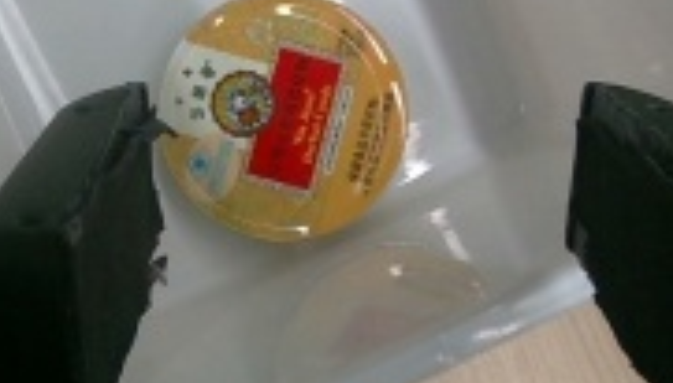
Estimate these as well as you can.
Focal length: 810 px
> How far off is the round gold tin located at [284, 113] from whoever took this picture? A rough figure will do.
224 millimetres
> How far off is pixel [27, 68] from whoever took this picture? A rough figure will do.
236 millimetres
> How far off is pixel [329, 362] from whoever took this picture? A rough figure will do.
136 millimetres
